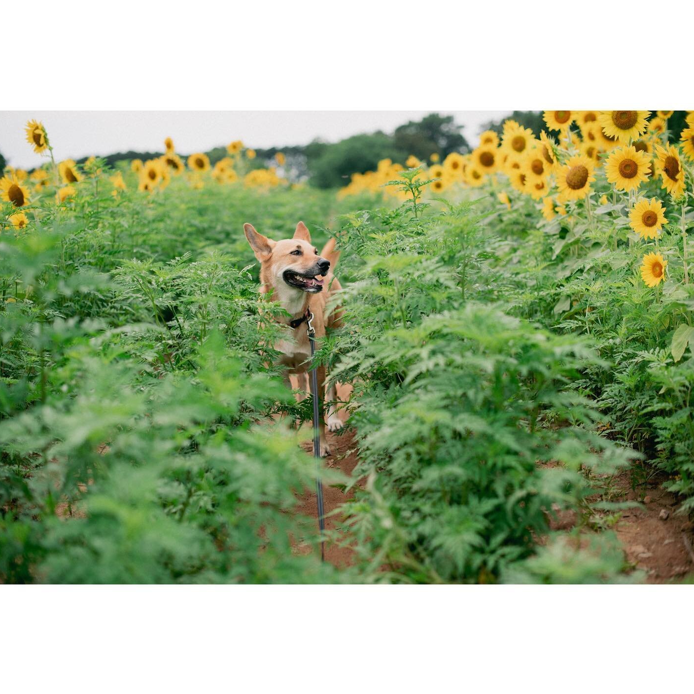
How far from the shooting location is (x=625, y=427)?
12.2 ft

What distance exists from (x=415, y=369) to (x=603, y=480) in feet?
6.72

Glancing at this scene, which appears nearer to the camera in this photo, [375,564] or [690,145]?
[375,564]

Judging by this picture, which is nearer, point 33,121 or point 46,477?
point 46,477

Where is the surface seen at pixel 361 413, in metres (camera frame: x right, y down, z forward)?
(0.08, 0.38, 3.27)

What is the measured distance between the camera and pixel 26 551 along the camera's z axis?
249cm

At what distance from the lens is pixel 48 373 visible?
307 centimetres

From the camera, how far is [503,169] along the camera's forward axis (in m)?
7.44

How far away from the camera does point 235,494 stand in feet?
8.39

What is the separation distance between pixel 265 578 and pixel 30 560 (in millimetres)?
1096

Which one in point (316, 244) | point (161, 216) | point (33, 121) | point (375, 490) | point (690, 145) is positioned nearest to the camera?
point (375, 490)

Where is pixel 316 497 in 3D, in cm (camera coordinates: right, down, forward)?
(-22, 108, 405)

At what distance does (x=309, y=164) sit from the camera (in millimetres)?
18838

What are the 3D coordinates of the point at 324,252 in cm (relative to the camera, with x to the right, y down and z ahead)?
(-22, -91, 544)

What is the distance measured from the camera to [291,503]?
236 cm

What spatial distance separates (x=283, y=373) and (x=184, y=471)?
1873 millimetres

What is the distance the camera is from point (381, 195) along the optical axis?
1587 cm

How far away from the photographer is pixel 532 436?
2.71 meters

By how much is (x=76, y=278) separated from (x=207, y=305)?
129 cm

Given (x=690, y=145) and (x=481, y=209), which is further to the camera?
(x=481, y=209)

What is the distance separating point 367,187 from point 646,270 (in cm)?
1278

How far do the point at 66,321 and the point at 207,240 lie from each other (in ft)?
14.0

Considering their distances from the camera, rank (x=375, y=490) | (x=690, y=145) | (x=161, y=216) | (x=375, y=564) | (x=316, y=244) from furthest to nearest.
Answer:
(x=316, y=244), (x=161, y=216), (x=690, y=145), (x=375, y=490), (x=375, y=564)
